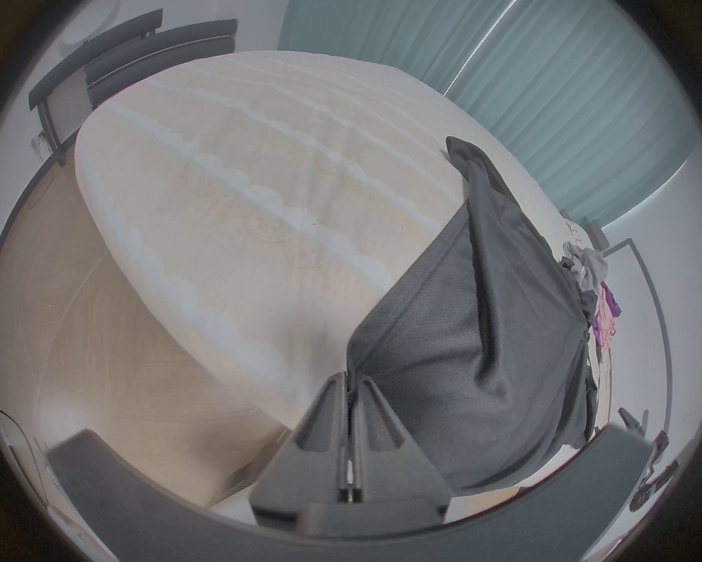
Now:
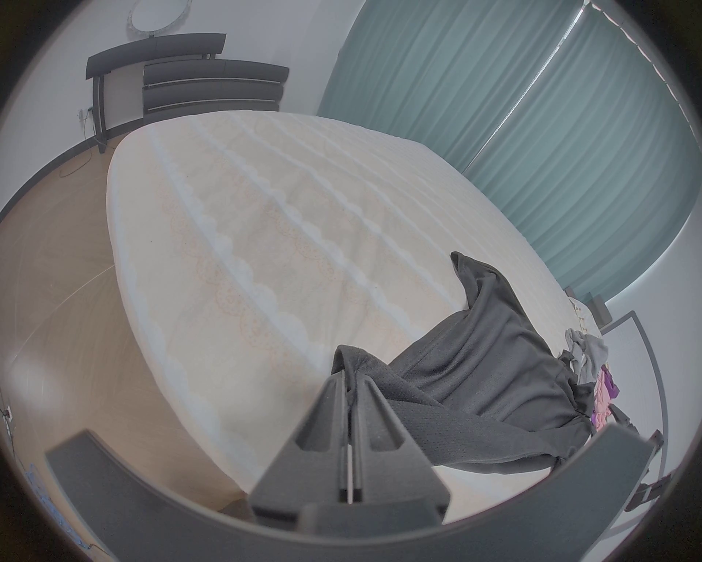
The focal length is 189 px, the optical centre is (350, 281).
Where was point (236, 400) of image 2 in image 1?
[211, 271]
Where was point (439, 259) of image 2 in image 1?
[420, 149]
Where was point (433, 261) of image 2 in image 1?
[413, 150]
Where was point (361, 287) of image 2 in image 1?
[335, 162]
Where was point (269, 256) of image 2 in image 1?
[236, 147]
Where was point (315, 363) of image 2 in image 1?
[293, 224]
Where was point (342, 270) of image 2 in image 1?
[314, 150]
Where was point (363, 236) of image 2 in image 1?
[333, 126]
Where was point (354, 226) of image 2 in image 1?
[323, 120]
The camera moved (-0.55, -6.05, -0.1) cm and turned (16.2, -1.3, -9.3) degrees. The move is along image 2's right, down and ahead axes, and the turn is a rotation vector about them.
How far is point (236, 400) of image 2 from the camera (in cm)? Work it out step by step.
Same point in image 1: (211, 271)
Lens distortion: too large to triangulate
Depth: about 8.7 cm
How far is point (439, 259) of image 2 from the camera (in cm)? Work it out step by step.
Same point in image 1: (420, 149)
Lens distortion: too large to triangulate
Depth: about 24.6 cm
